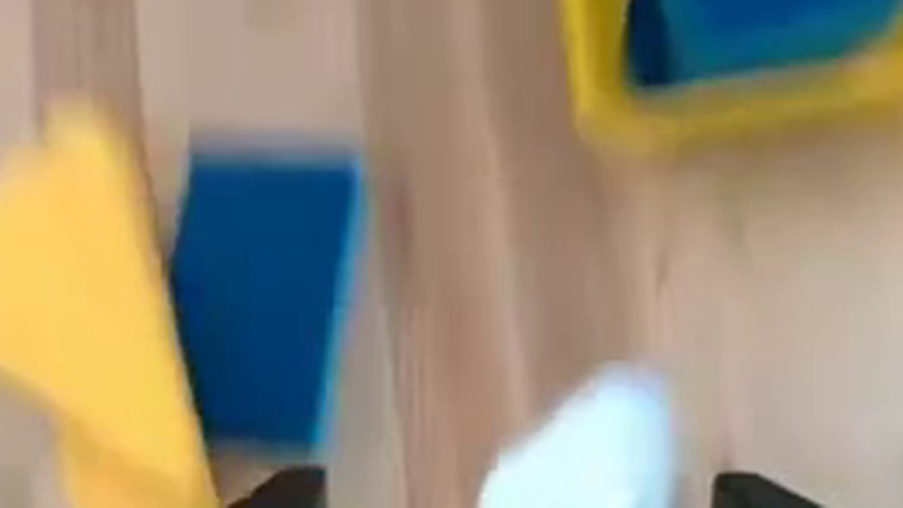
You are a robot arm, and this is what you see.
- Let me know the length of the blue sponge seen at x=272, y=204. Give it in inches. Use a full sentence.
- The real-world length of the blue sponge seen at x=272, y=204 comes to approximately 4.0 inches.
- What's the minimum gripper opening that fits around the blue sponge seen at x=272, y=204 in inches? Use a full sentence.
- A gripper closing on the blue sponge seen at x=272, y=204 needs an opening of about 2.5 inches.
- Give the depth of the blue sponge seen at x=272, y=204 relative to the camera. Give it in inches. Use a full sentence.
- Along the camera's viewing axis, the blue sponge seen at x=272, y=204 is 15.5 inches out.
